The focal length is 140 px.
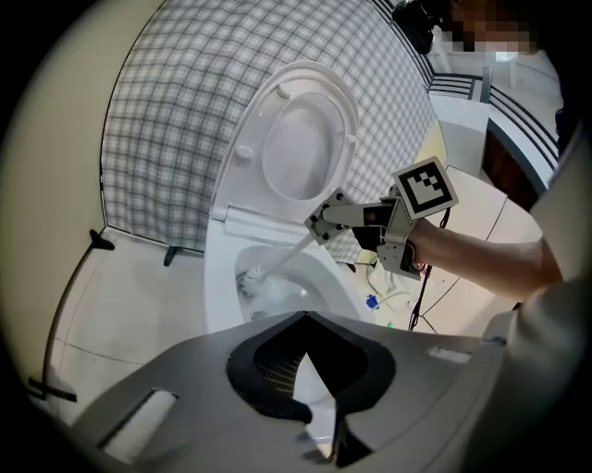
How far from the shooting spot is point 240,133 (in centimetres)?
25.5

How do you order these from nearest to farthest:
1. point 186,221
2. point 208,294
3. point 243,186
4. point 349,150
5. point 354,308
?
1. point 208,294
2. point 354,308
3. point 243,186
4. point 349,150
5. point 186,221

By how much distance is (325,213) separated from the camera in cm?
23.4

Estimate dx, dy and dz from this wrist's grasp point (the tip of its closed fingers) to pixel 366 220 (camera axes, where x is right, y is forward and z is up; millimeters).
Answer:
(91, 80, 80)

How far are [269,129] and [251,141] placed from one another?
5.3 cm

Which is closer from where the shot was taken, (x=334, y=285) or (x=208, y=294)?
(x=208, y=294)

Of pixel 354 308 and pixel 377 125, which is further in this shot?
pixel 377 125

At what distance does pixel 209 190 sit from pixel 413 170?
67.5 centimetres

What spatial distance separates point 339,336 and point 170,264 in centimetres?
84.0

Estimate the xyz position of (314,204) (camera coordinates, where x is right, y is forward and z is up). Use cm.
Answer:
(5.3, 43.9, 11.0)

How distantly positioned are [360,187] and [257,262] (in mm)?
805

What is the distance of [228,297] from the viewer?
191 mm

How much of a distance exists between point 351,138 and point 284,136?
207mm

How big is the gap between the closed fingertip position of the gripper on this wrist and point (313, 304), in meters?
0.362

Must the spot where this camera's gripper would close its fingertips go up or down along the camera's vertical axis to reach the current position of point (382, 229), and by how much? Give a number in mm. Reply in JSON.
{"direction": "up", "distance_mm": 67}

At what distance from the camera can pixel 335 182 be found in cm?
43.7

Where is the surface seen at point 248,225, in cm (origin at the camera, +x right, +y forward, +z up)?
(-13.1, 35.3, 3.4)

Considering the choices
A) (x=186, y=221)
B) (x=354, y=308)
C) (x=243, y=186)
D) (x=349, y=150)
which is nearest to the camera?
(x=354, y=308)

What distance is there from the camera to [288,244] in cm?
39.9

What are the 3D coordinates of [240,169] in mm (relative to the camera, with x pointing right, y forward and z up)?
(-140, 301, 167)

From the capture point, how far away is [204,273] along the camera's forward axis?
7.91 inches

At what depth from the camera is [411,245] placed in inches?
6.50

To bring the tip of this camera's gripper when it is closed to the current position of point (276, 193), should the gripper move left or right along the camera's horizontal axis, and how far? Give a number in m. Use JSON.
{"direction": "left", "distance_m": 0.067}

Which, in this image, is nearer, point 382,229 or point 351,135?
point 382,229

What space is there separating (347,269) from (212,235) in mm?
1308

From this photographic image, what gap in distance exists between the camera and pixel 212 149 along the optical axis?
1.462ft

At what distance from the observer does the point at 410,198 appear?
0.448ft
